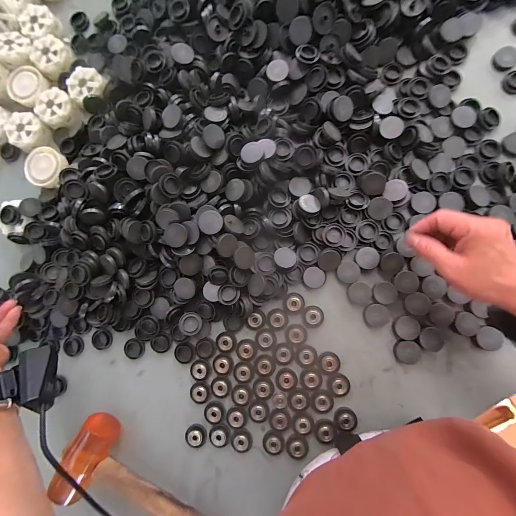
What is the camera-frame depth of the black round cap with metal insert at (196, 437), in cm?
40.1
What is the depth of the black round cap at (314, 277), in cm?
39.5
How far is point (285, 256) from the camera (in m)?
0.380
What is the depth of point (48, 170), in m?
0.417
